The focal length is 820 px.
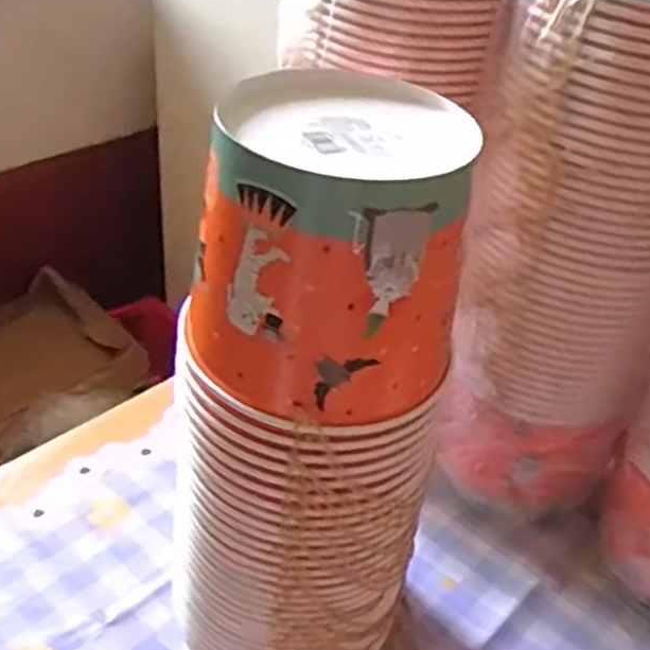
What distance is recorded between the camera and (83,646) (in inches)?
22.66

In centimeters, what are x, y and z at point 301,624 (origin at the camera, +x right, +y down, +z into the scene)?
(-1.5, 19.1, 51.8)

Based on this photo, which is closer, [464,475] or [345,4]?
[345,4]

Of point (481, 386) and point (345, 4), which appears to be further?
point (481, 386)

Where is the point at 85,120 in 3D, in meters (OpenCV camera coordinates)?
(-0.370, -0.315, 1.264)

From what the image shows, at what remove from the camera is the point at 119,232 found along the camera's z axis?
132.0 cm

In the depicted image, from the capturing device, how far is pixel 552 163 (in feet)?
1.76

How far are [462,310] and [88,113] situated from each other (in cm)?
84.1

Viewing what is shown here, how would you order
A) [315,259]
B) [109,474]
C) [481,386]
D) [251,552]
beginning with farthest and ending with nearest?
[109,474] > [481,386] > [251,552] > [315,259]

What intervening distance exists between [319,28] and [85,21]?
0.68 meters

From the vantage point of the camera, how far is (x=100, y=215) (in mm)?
1276

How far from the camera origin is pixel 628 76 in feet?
1.61

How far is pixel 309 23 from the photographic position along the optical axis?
1.967ft

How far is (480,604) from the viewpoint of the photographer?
649 mm

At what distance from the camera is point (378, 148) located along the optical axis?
0.42m

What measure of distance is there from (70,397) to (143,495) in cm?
34.5

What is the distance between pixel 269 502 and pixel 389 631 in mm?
214

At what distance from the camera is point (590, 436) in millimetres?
635

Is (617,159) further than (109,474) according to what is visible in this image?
No

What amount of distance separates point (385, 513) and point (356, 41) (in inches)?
12.77

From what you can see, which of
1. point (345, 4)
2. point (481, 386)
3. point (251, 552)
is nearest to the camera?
point (251, 552)

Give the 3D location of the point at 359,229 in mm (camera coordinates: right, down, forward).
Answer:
(16, -43, 371)

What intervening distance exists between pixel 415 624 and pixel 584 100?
1.287 feet
